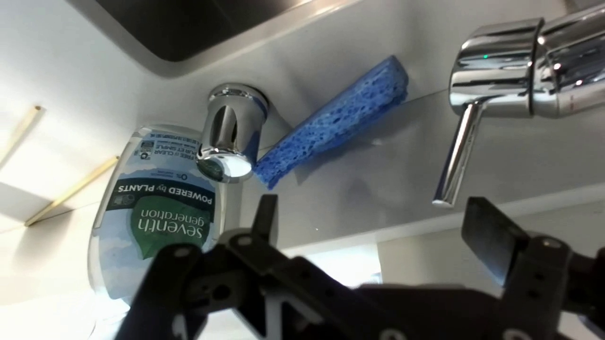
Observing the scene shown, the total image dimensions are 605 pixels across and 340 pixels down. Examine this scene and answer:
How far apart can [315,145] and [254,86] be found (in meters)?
0.074

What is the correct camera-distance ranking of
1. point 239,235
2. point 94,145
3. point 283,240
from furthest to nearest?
point 94,145 → point 283,240 → point 239,235

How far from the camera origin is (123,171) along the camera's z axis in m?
0.258

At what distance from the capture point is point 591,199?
20.3cm

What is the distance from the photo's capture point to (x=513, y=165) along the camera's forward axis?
214 millimetres

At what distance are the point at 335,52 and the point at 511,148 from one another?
5.09 inches

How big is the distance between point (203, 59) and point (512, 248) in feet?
0.720

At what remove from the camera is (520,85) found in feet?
0.550

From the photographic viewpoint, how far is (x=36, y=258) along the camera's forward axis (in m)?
0.398

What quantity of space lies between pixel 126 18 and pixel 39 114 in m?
0.113

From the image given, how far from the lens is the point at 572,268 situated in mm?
110

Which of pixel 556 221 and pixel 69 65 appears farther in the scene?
pixel 69 65

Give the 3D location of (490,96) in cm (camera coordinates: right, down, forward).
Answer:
(9.5, -3.8, 17.8)

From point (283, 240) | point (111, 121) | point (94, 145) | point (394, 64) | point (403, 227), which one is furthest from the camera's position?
point (94, 145)

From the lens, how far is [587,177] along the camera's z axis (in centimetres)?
19.4

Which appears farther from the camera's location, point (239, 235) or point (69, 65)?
point (69, 65)

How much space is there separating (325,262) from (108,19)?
227 mm

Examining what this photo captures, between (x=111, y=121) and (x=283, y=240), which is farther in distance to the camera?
(x=111, y=121)

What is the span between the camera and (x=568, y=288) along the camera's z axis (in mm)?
113

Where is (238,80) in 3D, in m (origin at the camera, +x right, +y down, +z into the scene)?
(-0.048, -0.066, 0.251)

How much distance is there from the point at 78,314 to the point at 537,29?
1.390 ft

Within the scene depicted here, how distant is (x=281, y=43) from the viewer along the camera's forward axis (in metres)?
0.226

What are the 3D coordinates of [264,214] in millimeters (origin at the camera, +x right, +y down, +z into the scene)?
(-16, 17, 135)
